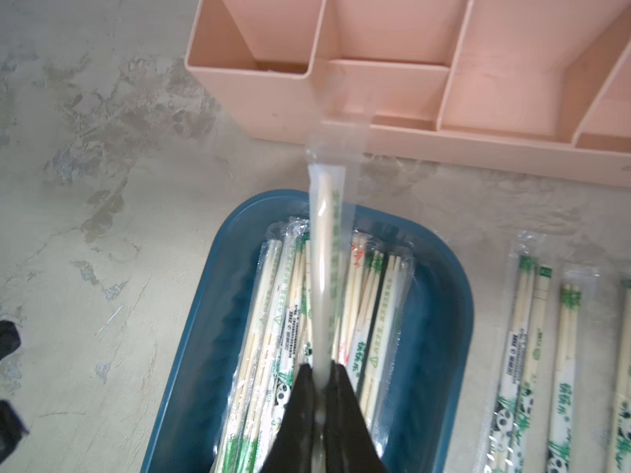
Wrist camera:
Euclidean distance to the organizer near (545, 87) from fingertips: 9.5 inches
